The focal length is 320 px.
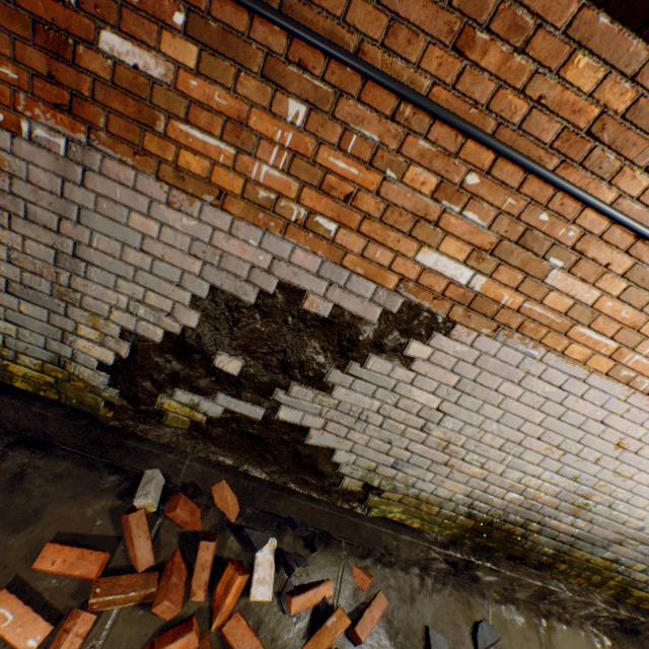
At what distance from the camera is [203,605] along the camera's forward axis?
189 centimetres

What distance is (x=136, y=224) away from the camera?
1.59 m

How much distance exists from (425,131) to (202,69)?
0.93 m

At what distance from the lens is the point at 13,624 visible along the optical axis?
60.8 inches

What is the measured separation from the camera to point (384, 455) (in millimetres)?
2184

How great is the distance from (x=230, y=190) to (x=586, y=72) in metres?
1.46

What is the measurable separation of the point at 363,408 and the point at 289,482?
2.72 ft

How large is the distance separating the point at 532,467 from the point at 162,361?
2492 millimetres

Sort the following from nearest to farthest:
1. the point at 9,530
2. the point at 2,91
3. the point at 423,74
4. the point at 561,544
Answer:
the point at 423,74
the point at 2,91
the point at 9,530
the point at 561,544

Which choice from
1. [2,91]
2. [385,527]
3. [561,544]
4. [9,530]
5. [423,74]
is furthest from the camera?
[561,544]

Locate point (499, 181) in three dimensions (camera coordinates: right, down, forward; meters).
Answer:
(0.76, -0.62, 1.41)

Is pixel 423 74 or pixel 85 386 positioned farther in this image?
pixel 85 386

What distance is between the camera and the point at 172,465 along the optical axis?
213 cm

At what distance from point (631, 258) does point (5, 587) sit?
3435mm

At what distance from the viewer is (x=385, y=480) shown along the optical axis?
2.26 meters

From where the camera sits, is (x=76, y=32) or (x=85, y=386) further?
(x=85, y=386)

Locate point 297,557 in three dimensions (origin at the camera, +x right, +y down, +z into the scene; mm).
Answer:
(-179, 1549, 2160)

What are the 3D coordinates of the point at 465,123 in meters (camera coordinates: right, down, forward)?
(0.56, -0.79, 1.28)

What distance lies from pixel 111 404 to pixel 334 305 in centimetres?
157

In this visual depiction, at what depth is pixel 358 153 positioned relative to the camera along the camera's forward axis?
4.60ft

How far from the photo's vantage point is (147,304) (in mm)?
1773

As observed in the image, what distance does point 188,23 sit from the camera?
4.03 ft

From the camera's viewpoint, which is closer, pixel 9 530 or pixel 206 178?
pixel 206 178
